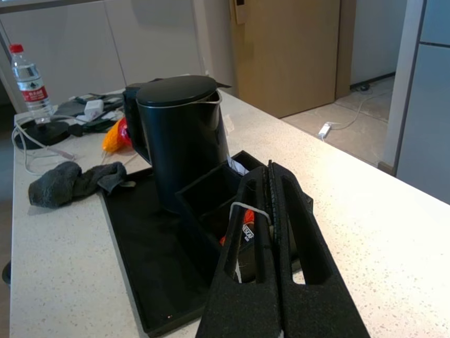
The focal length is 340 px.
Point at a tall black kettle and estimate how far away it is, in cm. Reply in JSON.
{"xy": [172, 105], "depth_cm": 44.5}
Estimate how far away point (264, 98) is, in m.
2.587
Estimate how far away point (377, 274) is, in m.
0.407
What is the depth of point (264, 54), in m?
2.423
